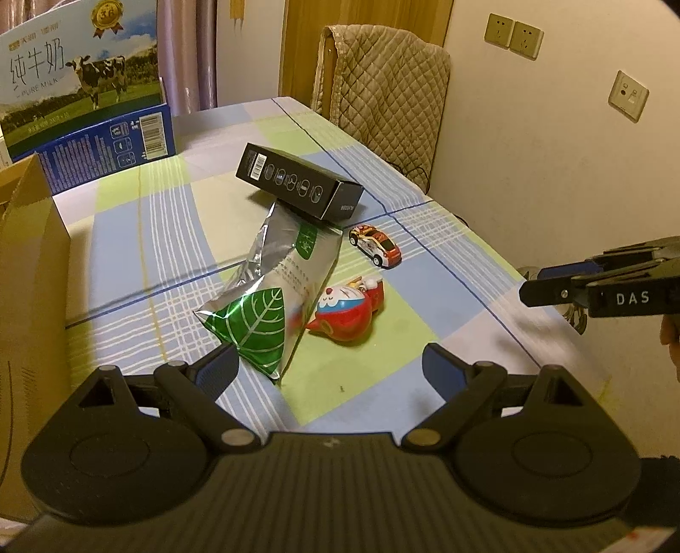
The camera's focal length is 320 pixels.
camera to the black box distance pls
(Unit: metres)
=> 0.313 meters
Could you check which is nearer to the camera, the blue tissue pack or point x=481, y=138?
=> Not in this picture
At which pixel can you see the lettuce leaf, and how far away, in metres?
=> No lettuce leaf in view
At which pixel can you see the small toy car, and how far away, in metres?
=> x=376, y=251, 0.328 meters
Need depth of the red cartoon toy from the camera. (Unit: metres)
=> 0.238 meters
